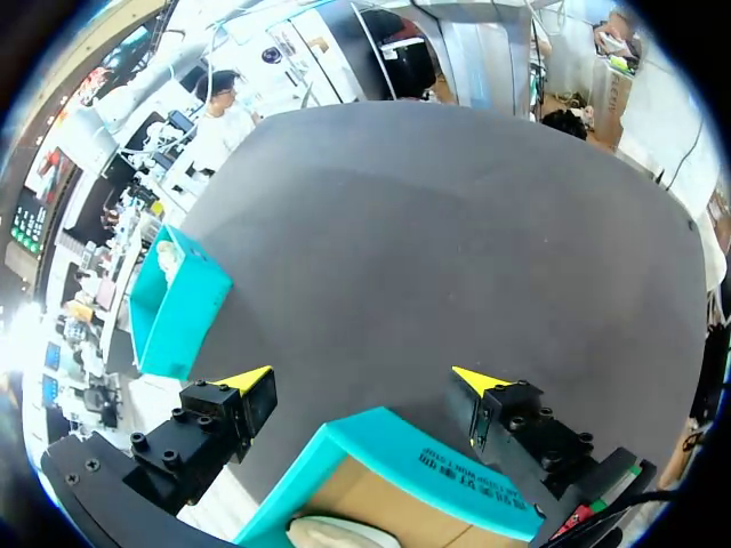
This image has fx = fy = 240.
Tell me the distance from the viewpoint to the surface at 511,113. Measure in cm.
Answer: 61.4 cm.
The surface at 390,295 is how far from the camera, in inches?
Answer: 13.5 in.
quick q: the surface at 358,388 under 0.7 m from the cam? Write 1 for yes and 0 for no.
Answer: 1
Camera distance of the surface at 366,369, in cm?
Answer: 31.5 cm.
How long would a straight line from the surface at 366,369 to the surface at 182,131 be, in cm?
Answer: 389.2 cm.
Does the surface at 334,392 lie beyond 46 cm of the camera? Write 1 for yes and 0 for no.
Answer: 0
